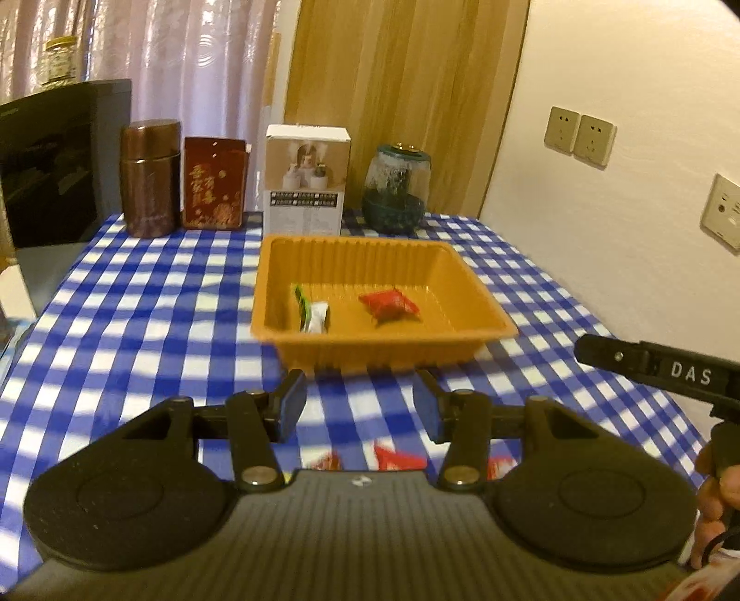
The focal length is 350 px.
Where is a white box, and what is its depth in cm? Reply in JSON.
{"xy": [306, 159], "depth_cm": 50.1}
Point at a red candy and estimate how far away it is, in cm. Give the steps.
Location: (389, 305)
Endpoints: (386, 290), (392, 320)
Apparent size = √((392 − 386)² + (320 − 290)²) = 31 px
Physical size ≈ 3.7 cm
Distance = focal length × physical size ÷ apparent size = 350 × 3.7 ÷ 31 = 41.8 cm
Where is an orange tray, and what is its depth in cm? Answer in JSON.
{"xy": [335, 270], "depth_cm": 47.5}
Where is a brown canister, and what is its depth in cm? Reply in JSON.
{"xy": [150, 144], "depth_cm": 43.7}
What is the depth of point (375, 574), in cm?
3.7
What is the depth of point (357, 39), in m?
0.519
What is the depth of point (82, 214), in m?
0.591
